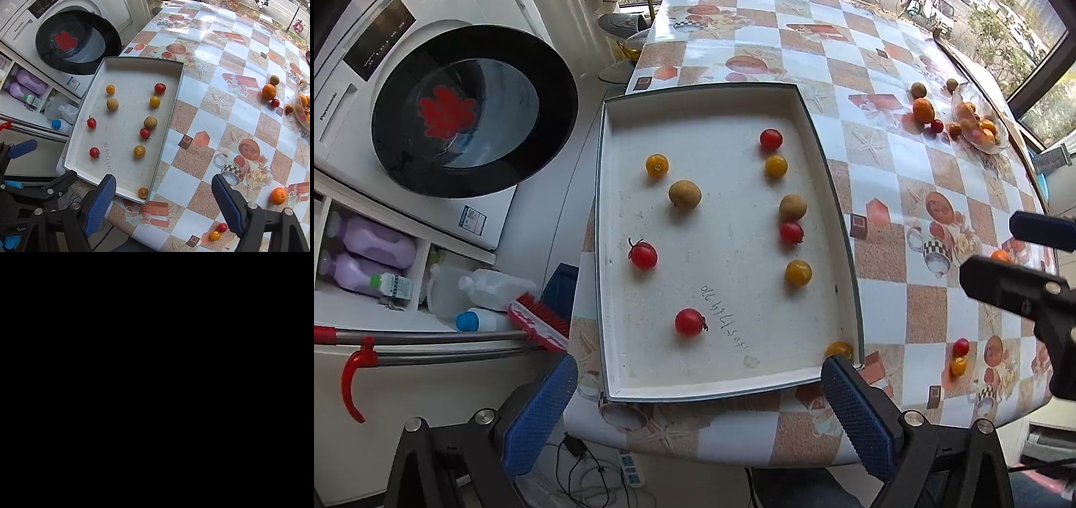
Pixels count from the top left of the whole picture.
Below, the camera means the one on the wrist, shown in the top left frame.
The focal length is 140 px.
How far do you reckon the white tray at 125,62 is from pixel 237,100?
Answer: A string stretched from the white tray at 125,62 to pixel 237,100 would measure 28.0 cm.
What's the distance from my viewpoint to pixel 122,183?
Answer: Pixel 122,183 lies at roughly 26.9 cm from the camera.
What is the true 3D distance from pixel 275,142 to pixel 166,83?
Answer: The actual distance between pixel 275,142 and pixel 166,83 is close to 28.1 cm.
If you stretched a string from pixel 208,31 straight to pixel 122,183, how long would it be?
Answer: Measured in 3D, the distance from pixel 208,31 to pixel 122,183 is 46.8 cm.
